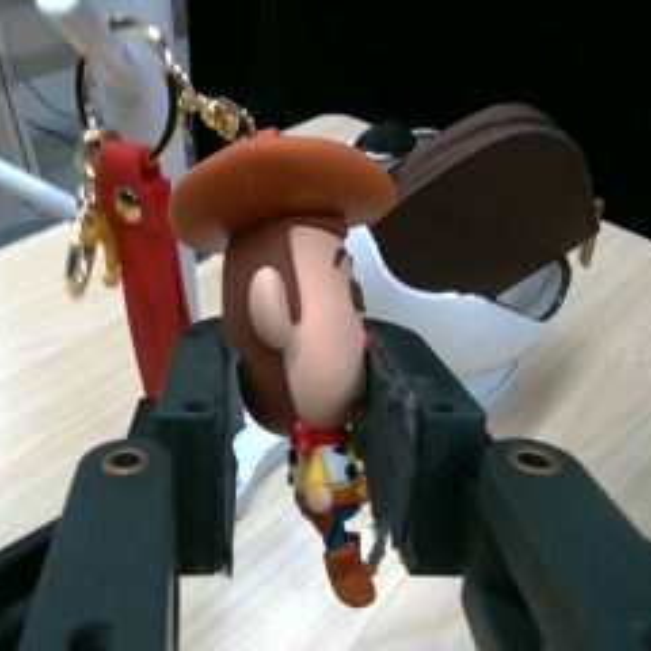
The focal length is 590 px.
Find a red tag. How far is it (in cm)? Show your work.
Location: (161, 291)
Endpoints: (120, 270), (179, 260)
Span in pixels = √((179 - 120)² + (270 - 260)²) = 60 px
Actual span ≈ 1.9 cm
Distance = focal length · actual span / span in pixels = 590 · 1.9 / 60 = 18.7 cm
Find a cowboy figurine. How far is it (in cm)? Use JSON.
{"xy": [269, 202], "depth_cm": 9.4}
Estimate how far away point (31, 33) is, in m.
1.510
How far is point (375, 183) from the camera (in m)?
0.096
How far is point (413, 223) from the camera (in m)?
0.250
